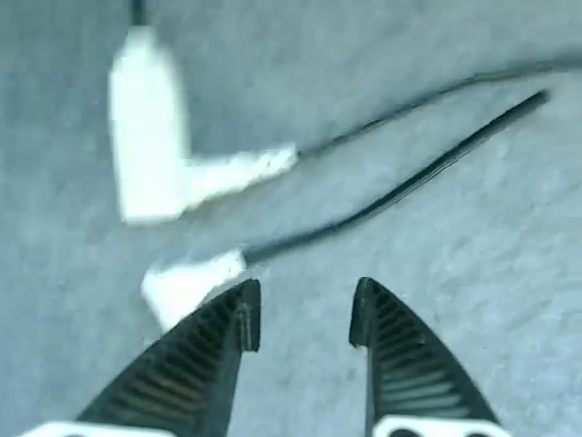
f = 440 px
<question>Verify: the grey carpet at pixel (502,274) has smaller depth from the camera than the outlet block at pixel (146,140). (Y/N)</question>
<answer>N.</answer>
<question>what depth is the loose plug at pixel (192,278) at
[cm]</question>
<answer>Somewhere near 18.2 cm.</answer>
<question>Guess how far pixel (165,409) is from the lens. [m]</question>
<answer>I'd say 0.082 m.</answer>
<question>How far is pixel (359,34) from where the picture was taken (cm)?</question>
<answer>Estimated at 15.6 cm.</answer>
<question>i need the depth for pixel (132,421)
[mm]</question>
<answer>Looks like 79 mm.</answer>
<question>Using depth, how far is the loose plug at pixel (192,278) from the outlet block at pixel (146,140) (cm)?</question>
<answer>Straight line: 6.6 cm.</answer>
